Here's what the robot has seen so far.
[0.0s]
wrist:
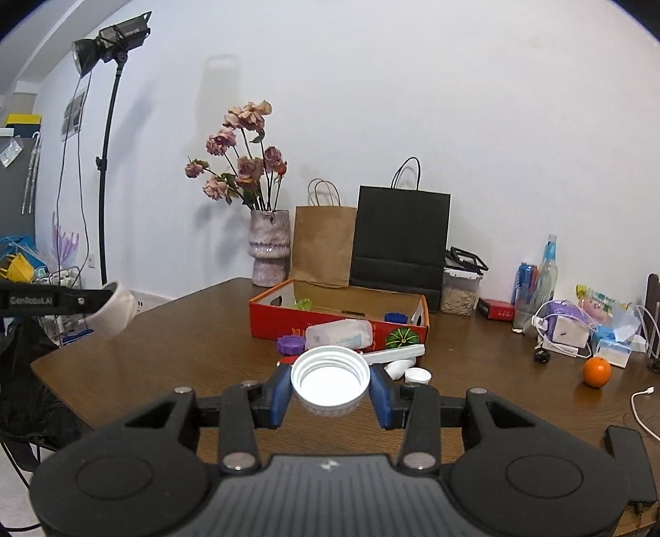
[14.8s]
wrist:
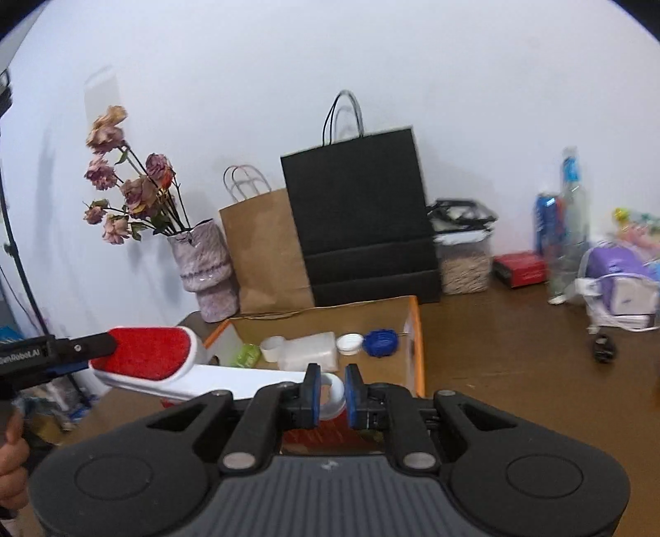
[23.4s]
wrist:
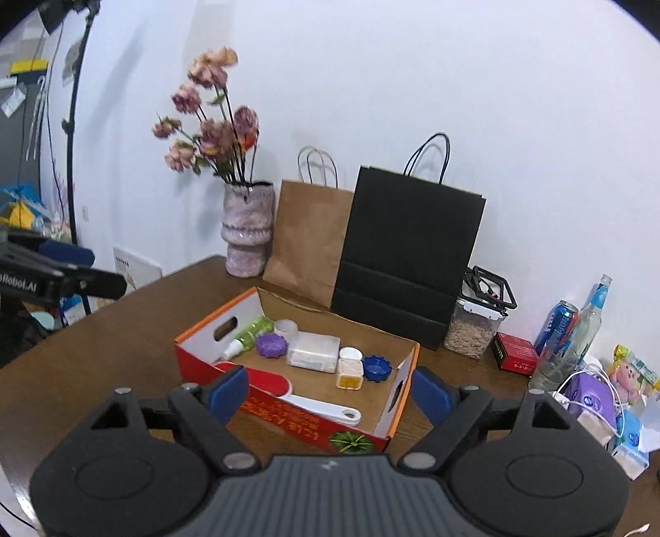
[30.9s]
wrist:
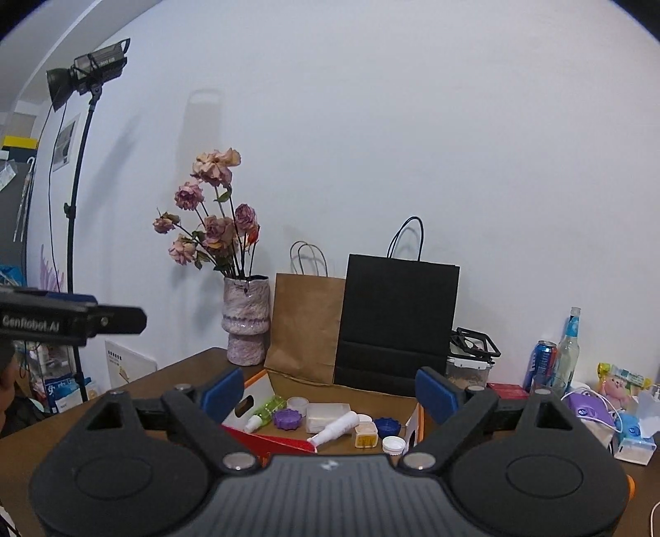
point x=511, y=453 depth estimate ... 5.3 cm
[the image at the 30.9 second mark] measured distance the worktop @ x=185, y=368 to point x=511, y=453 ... 82.4 cm
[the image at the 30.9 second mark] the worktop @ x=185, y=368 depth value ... 74.1 cm
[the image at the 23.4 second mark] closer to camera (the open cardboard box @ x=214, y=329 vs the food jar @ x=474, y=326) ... the open cardboard box
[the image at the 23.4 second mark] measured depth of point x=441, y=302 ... 57.8 cm
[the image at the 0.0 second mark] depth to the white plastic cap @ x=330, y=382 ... 13.3 cm
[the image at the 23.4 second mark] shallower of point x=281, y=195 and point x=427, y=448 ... point x=427, y=448
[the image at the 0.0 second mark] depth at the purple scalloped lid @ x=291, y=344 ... 51.2 cm
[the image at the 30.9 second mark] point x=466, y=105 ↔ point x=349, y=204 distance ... 42.7 cm
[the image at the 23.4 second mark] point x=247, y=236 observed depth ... 71.8 cm
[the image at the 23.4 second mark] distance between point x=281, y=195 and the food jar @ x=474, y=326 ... 54.3 cm
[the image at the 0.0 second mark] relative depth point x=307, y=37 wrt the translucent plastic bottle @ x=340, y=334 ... 35.5 cm
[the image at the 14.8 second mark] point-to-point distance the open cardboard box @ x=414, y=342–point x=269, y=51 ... 66.0 cm
